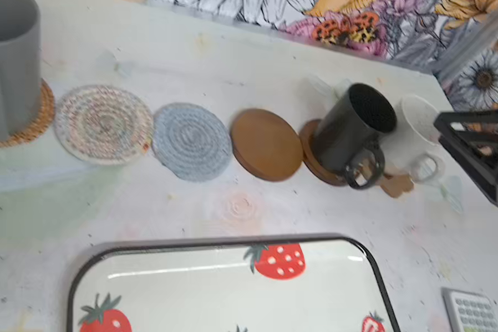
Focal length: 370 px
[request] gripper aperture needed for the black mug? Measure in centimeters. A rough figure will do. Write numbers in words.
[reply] Eight centimetres.
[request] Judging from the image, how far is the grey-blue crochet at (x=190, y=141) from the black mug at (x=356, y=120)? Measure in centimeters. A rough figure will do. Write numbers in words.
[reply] Twenty-one centimetres.
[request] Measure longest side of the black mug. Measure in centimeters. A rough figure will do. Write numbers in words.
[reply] Twelve centimetres.
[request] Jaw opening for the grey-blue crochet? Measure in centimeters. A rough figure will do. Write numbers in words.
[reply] Ten centimetres.
